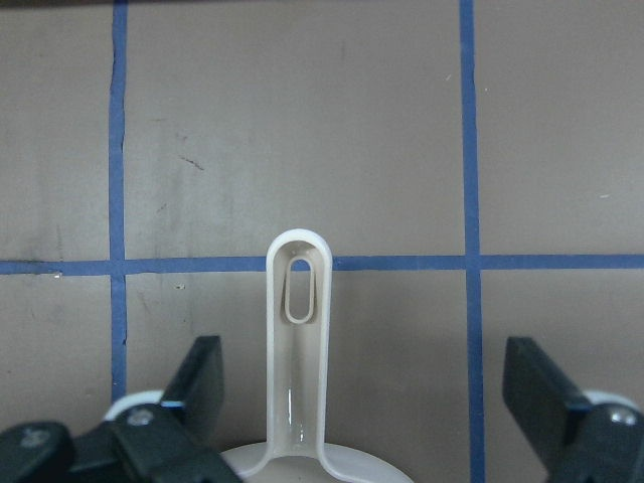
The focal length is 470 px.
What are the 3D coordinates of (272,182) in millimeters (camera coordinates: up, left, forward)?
(39, 37, 320)

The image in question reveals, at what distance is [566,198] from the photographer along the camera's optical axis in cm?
31.9

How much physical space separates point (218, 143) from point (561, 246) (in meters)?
0.245

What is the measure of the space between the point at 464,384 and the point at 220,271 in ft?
0.588

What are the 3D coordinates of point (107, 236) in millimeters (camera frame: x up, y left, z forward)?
(2, 149, 316)

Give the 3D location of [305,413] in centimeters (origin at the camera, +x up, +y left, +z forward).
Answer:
(-11.3, 1.4, 30.4)

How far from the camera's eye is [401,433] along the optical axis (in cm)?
30.5

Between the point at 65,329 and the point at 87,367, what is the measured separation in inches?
1.16

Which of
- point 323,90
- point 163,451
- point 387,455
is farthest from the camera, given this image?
point 323,90

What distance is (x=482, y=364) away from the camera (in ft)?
1.018

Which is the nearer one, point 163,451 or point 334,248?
point 163,451

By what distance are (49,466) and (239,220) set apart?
23.4 cm

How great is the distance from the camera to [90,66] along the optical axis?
12.88 inches

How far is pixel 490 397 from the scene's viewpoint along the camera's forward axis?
0.308 m

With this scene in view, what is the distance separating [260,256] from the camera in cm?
31.5

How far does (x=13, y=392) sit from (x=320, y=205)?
0.785 feet

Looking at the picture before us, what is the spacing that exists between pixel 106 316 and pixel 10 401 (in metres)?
0.084

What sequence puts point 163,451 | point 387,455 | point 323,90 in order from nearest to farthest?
1. point 163,451
2. point 387,455
3. point 323,90

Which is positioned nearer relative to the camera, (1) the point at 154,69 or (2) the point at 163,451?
(2) the point at 163,451

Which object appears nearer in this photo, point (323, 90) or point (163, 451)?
point (163, 451)

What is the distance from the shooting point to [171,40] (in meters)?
0.328

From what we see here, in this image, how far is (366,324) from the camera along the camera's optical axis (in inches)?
12.27

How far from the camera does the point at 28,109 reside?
32.4 cm
